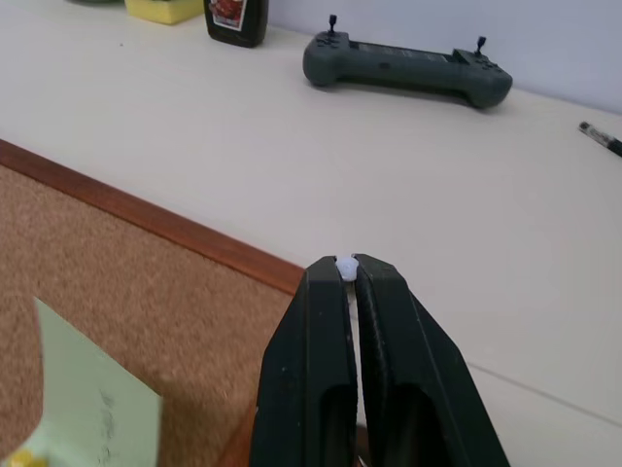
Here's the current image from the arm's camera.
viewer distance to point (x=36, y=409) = 146 mm
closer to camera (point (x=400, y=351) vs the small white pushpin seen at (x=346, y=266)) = point (x=400, y=351)
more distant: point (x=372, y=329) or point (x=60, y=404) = point (x=60, y=404)
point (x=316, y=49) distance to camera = 380 mm
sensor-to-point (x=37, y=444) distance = 138 mm
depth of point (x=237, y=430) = 147 mm
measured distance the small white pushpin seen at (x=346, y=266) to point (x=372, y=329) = 23 mm
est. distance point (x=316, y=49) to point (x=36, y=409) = 363 mm
